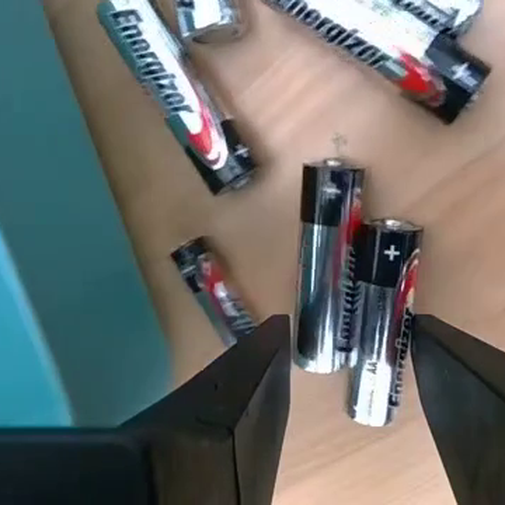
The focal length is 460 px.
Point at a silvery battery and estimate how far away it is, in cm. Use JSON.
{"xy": [206, 23], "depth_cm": 9.7}
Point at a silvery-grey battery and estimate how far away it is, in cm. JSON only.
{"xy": [334, 177], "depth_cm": 9.8}
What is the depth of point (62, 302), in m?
0.08
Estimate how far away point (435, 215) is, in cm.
10.5
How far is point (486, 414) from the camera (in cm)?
7.0
